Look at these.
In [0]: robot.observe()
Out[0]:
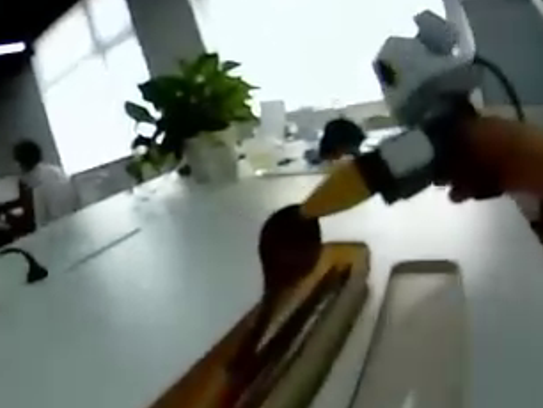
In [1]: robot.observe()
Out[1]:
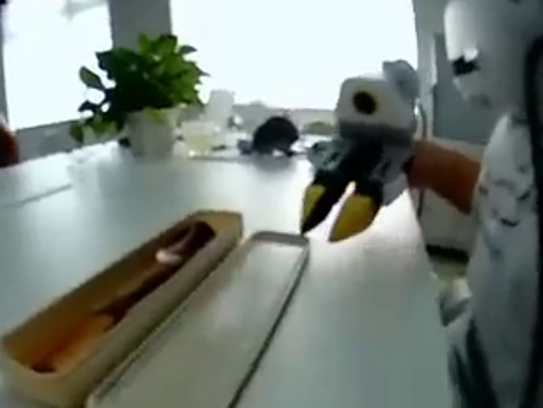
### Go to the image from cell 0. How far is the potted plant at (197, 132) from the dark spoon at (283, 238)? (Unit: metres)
0.82 metres

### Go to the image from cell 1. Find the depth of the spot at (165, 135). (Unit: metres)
0.95 metres

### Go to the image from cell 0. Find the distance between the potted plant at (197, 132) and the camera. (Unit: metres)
1.00 metres

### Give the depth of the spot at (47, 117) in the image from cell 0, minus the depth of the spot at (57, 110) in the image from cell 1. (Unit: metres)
0.52 metres

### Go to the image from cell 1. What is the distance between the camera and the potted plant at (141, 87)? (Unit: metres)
0.99 metres

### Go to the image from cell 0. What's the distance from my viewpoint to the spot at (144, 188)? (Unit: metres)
1.23 metres

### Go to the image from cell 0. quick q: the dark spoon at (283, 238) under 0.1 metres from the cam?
no

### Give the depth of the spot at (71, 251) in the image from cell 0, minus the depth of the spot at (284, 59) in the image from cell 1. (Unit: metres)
-1.87 metres

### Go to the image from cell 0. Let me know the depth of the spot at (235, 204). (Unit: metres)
0.63 metres

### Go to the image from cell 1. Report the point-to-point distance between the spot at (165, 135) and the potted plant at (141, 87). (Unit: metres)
0.18 metres

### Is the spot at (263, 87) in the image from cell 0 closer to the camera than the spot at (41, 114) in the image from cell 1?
yes

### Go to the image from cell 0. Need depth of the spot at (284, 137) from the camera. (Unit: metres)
1.65 metres

